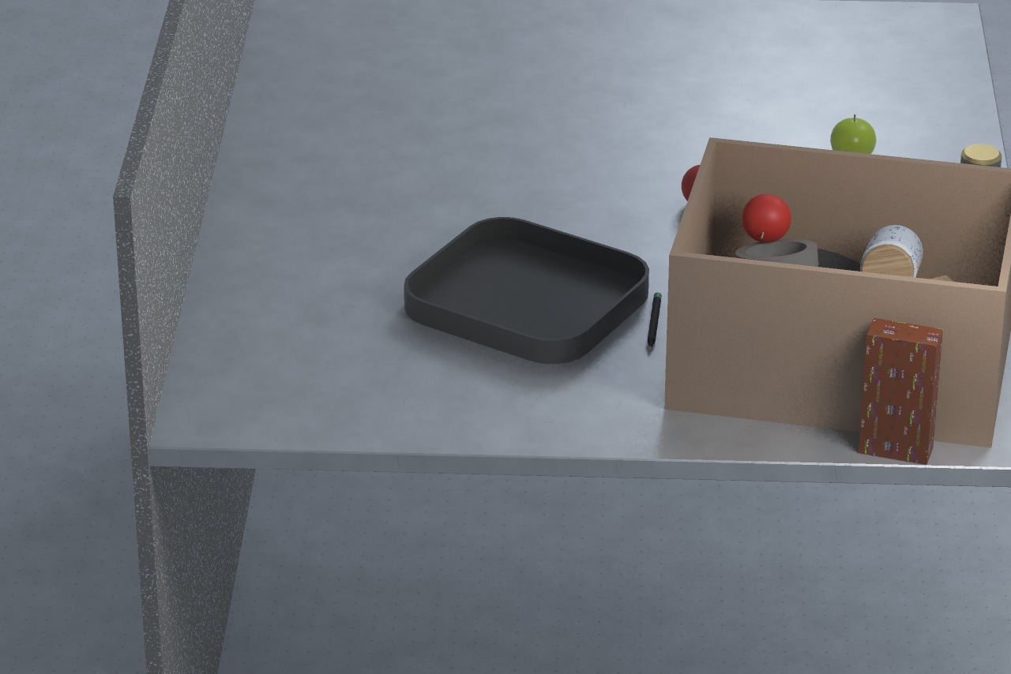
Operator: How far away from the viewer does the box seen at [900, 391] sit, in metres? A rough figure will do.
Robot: 4.0
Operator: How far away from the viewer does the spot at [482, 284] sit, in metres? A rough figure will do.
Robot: 4.3
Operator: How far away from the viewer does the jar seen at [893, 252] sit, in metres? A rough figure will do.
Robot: 4.0
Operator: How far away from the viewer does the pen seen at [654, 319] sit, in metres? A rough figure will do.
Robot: 4.3
